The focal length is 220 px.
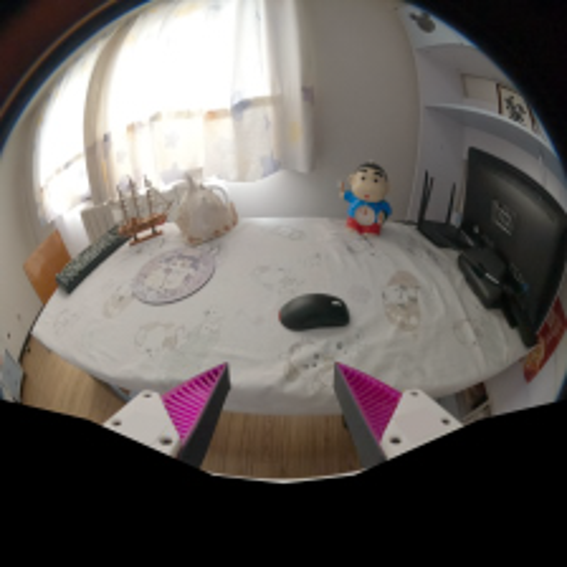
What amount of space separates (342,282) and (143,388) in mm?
455

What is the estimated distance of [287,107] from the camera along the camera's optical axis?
2.157ft

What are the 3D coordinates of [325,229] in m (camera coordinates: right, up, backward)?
(0.130, 0.168, -0.673)

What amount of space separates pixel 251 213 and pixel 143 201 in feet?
1.655

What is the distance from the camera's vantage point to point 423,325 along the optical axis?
0.374 m

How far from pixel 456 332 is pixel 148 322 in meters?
0.639

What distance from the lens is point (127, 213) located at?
577 mm

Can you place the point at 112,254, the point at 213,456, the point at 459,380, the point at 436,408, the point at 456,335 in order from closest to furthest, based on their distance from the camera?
the point at 436,408, the point at 459,380, the point at 456,335, the point at 112,254, the point at 213,456

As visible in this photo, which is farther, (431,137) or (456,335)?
(431,137)

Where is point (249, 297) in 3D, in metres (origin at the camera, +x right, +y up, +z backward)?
(-0.070, -0.030, -0.444)

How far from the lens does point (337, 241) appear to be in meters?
0.612

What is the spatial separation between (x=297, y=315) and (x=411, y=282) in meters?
0.306

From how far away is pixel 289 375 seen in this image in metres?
0.312

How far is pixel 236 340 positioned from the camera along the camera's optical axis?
1.189 feet

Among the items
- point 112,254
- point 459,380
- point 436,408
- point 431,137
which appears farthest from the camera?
point 431,137

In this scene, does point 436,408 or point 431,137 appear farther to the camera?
point 431,137

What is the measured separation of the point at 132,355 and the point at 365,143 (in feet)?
3.351

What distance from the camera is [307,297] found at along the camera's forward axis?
40.0 cm

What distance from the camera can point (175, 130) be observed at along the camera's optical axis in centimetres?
67.8

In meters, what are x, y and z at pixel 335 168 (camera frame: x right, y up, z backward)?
(0.214, 0.475, -0.818)

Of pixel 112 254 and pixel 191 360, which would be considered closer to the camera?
pixel 191 360

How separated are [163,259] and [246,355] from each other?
39.0 centimetres

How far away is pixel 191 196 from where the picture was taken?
579 millimetres
